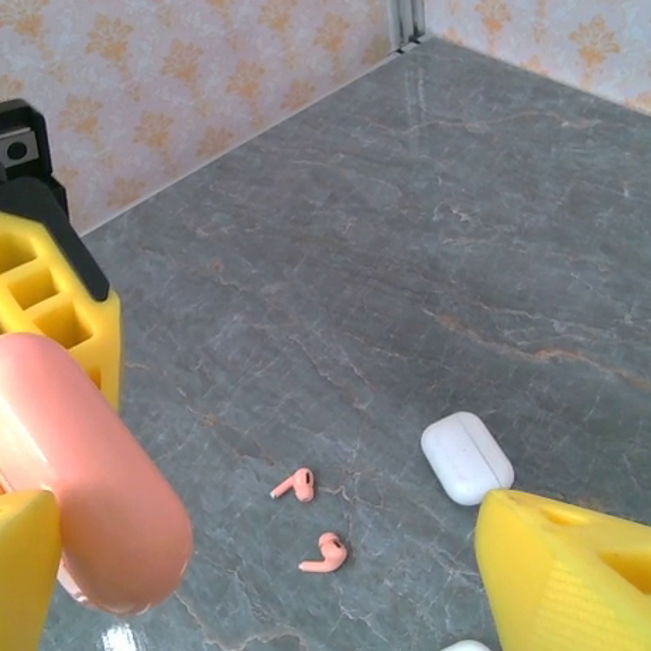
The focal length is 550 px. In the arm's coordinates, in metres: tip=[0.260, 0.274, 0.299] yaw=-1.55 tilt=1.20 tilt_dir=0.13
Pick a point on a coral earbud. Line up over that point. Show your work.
Coral earbud: pixel (333, 551)
Going straight down, the gripper lands: below the image
Offset right in the image ≈ -0.032 m
Offset up in the image ≈ 0.083 m
Image right, in the arm's axes = (cos(yaw), sin(yaw)) = (cos(-1.55), sin(-1.55)) = (0.021, -1.000)
Image up, in the arm's axes = (-sin(yaw), cos(yaw)) = (1.000, 0.021)
Move = offset right * image right + offset up * image up = -0.032 * (0.021, -1.000) + 0.083 * (1.000, 0.021) = (0.082, 0.034) m
Target = tip + move = (0.260, 0.274) + (0.082, 0.034) = (0.342, 0.308) m
Length of the move = sqrt(0.082^2 + 0.034^2) = 0.089 m
Lined up already (within 0.02 m)? 0.089 >= 0.02, so no
